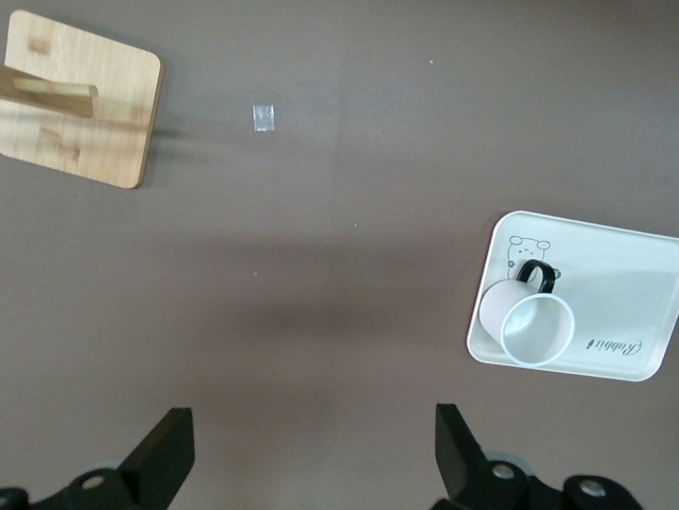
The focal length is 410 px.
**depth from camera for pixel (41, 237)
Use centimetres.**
50.7 centimetres

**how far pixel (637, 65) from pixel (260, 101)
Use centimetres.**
48.0 centimetres

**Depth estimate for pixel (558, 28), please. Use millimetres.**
505 millimetres

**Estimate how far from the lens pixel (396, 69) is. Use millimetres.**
499 millimetres

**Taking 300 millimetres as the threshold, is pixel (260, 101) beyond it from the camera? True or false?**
True

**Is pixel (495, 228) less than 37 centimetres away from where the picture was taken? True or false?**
False

